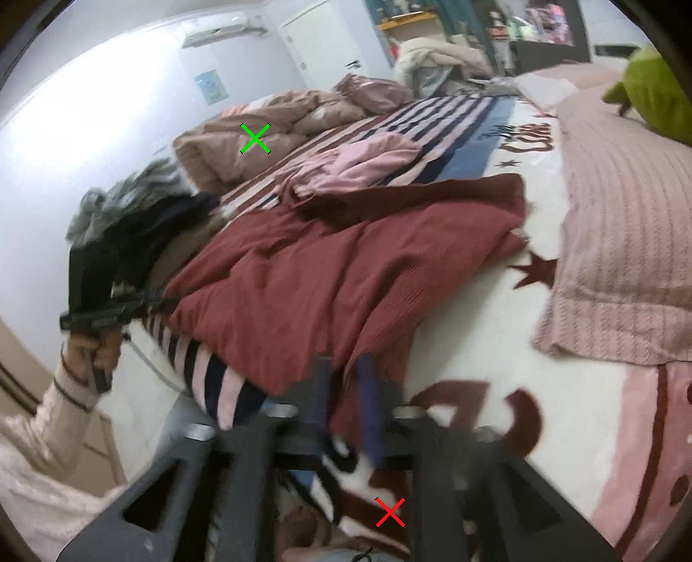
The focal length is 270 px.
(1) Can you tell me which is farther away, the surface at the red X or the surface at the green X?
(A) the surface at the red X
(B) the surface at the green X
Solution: (B) the surface at the green X
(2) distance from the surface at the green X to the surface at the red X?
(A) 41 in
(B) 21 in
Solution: (A) 41 in
